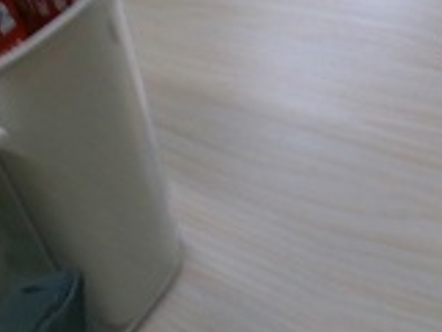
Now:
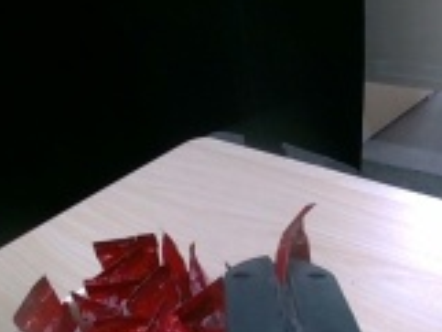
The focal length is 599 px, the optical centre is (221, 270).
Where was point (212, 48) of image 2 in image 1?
out of view
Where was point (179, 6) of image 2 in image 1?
out of view
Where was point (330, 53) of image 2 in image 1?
out of view
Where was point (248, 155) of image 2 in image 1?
out of view
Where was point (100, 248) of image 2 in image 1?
out of view
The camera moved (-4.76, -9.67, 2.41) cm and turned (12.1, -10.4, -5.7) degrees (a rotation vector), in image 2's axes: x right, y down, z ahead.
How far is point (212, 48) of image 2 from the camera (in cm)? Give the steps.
Match in image 1: out of view, so can't triangulate
Depth ≈ 160.9 cm
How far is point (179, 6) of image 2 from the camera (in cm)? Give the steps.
Match in image 1: out of view, so can't triangulate
Depth ≈ 150.2 cm
